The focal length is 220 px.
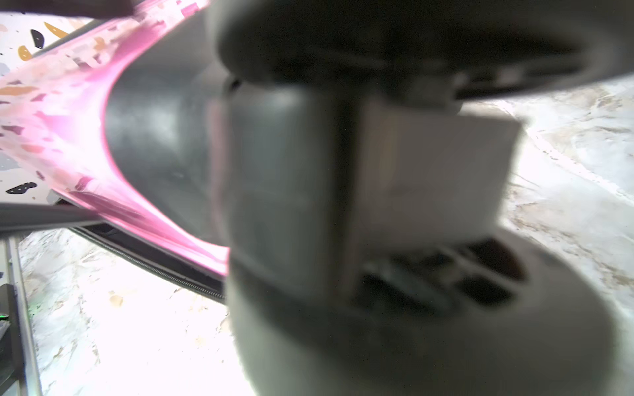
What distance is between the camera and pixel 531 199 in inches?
8.98

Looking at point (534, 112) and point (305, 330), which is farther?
point (534, 112)

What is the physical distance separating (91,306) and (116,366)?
113mm

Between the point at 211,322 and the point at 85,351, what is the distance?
0.565 ft

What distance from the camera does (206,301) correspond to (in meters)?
0.262

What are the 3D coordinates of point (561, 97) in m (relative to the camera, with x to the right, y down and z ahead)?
(0.329, -0.122, 0.292)

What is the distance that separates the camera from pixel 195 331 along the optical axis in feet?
0.804

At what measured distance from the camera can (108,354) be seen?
0.848ft

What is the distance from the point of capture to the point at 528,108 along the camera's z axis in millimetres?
298

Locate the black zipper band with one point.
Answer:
(165, 271)

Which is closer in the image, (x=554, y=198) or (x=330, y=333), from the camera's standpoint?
(x=330, y=333)

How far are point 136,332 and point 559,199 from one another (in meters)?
0.481

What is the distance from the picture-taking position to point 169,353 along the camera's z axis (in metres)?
0.239

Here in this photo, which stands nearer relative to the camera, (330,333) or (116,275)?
(330,333)

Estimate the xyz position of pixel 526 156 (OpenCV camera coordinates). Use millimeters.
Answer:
(249, -43, 257)

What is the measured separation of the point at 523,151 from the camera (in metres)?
0.262

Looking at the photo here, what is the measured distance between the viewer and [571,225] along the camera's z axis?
20.4cm

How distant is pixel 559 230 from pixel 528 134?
0.129m
